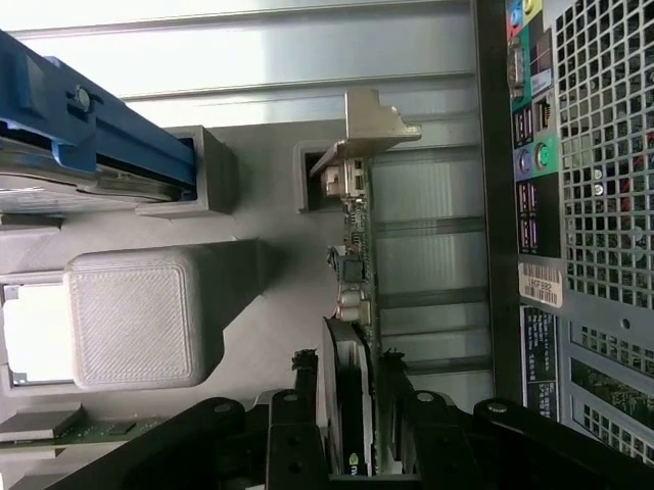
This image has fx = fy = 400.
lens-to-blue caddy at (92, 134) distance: 9.8 centimeters
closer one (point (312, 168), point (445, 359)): point (312, 168)
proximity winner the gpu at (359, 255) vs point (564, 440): point (564, 440)
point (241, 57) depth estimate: 21.8 centimeters
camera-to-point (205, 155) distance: 17.9 centimeters
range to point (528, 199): 19.2 centimeters
